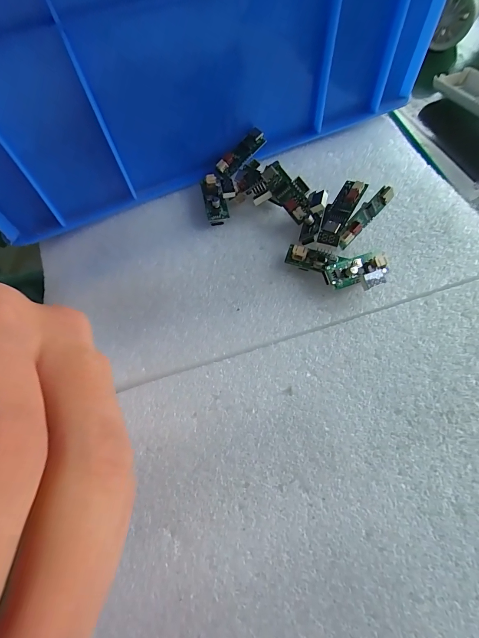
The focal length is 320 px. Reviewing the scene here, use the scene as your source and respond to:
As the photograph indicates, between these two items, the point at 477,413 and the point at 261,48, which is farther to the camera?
the point at 261,48

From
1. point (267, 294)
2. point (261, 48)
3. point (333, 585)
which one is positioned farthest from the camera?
point (261, 48)

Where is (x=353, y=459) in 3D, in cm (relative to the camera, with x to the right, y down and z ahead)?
(5.0, 6.1, 13.9)

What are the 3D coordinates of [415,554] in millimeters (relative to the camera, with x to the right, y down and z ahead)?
(66, 89, 121)

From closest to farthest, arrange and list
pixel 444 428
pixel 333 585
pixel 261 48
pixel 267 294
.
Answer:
pixel 333 585 < pixel 444 428 < pixel 267 294 < pixel 261 48

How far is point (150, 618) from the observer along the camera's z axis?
0.12m

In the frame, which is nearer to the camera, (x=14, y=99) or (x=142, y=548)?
(x=142, y=548)

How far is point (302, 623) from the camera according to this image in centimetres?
11.5

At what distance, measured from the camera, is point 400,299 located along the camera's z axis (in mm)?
173

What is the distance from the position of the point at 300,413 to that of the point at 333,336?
4.4 cm

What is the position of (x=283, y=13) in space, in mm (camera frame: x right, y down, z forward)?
(28, -190, 199)

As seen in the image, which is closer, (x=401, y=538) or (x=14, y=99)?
(x=401, y=538)

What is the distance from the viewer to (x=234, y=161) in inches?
8.70

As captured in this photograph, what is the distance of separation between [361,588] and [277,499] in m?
0.04

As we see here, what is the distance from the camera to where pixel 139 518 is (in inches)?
5.25

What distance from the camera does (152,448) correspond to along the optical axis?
14.5 centimetres

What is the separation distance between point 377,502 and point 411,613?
0.03 meters

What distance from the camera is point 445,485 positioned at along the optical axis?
0.13 m

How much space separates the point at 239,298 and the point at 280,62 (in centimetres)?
20.1

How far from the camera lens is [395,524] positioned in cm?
12.6

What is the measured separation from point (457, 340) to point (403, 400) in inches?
1.73

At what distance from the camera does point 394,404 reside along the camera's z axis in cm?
14.8

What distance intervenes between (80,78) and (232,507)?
0.697 feet
